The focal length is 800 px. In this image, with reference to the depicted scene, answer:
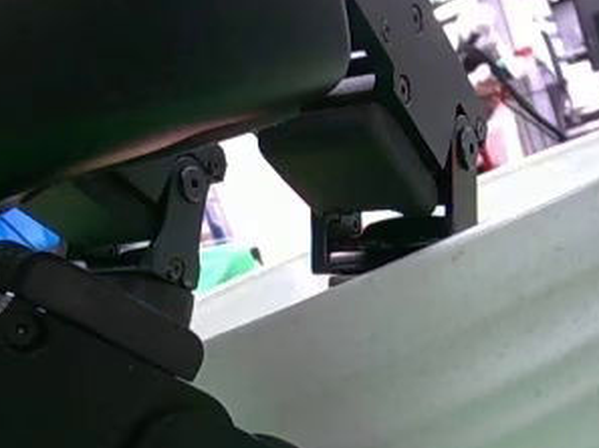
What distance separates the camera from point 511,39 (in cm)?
276.4

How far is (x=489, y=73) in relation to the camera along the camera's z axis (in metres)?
2.83

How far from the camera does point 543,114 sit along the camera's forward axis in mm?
2947

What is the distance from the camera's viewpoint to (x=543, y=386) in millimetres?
143

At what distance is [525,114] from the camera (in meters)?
2.81
